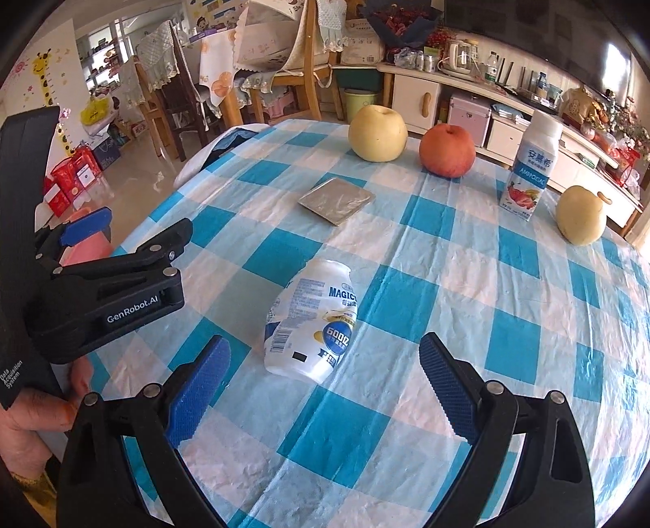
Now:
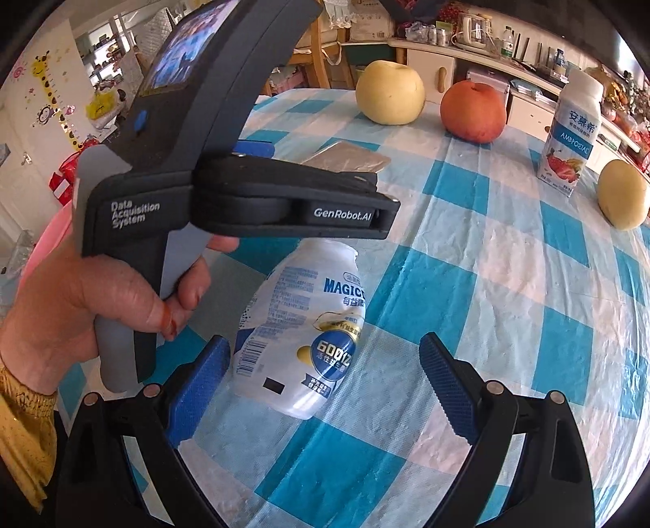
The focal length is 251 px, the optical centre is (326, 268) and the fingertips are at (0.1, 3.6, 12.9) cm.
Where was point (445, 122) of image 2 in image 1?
[422, 160]
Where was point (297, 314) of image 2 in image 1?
[310, 312]
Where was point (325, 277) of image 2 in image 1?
[329, 286]
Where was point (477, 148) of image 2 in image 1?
[448, 183]
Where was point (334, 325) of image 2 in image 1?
[337, 318]
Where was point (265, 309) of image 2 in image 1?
[287, 309]
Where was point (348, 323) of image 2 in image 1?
[346, 316]
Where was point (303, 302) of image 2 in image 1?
[314, 303]
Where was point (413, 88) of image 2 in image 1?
[397, 131]
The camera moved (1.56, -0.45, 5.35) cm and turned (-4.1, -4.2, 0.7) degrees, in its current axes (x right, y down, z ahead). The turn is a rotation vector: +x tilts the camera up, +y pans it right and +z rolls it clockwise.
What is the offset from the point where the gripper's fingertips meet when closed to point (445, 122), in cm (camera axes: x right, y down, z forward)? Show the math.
Same point in image 1: (422, 160)
Lens distortion: too large to triangulate
Depth ≈ 22.2 cm
Right of the camera ≈ 13.2 cm
Down from the camera ≈ -16.4 cm
From the fingertips = (right, down, depth) - fingertips = (13.2, -16.4, 22.2) - (0.1, 3.6, 12.9) = (13.1, -20.0, 9.3) cm
If I closed now, would that point be between the fingertips? no
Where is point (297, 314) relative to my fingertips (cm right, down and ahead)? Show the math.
Same point in image 1: (310, 312)
Lens distortion: small
With the camera's turn undone = (310, 312) rotated by (4.1, 4.2, -0.7) degrees = (329, 294)
Disparity in x = 329 - 297 = 32 px
Pixels from centre = 329 - 326 = 3 px
Depth = (focal length × move right - pixels from centre × move ahead) / disparity = (251 × 1.56 - 3 × 5.35) / 32 = (391.56 - 16.05) / 32 = 375.51 / 32 = 11.7 cm
Right of the camera = (x - centre x) × depth / focal length = (297 - 326) × 11.7 / 251 = -1.4 cm
Down from the camera = (y - centre y) × depth / focal length = (314 - 268) × 11.7 / 251 = 2.1 cm
From the fingertips = (right, down, depth) - fingertips = (-1.4, 2.1, 11.7) - (0.1, 3.6, 12.9) = (-1.5, -1.5, -1.2) cm
If I closed now, would that point be between the fingertips? maybe
